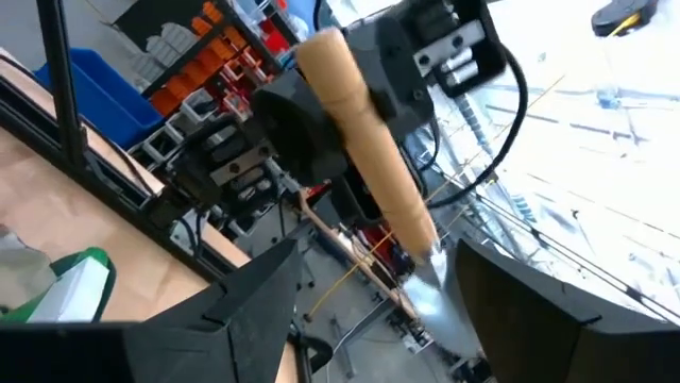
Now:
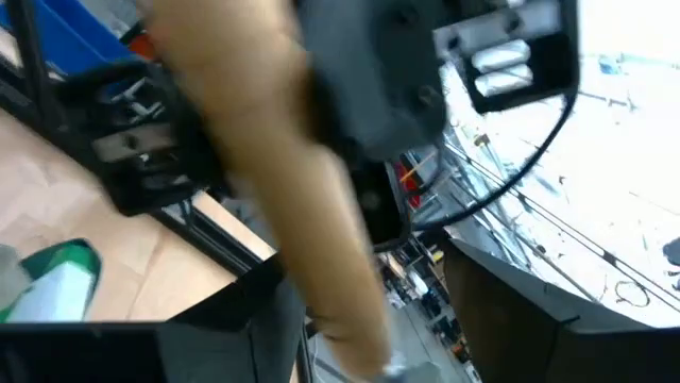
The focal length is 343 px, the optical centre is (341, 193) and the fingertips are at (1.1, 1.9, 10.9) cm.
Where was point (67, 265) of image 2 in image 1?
[88, 260]
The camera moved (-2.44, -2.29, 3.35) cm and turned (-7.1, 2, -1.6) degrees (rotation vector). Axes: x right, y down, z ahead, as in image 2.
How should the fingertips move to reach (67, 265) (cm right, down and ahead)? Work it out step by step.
Same point in image 1: (88, 260)
Lens distortion: small
Without the rotation = (88, 260) rotated by (7.1, -2, 1.6) degrees = (72, 211)
Shift in y = 211 − 265 = -54 px
Pixels from centre = 211 − 193 = 18 px
Depth = (focal length × move down − pixels from centre × move ahead) ÷ shift = (343 × (-2.29) − 18 × 3.35) ÷ (-54) = (-785.47 − 60.3) ÷ (-54) = -845.77 ÷ (-54) = 15.7 cm
Right of the camera ≈ -12.8 cm
Down from the camera ≈ 3.3 cm
From the fingertips = (right, down, depth) − fingertips = (-12.8, 3.3, 15.7) − (1.1, 1.9, 10.9) = (-13.9, 1.4, 4.8) cm
If I closed now, would that point be between the fingertips? no
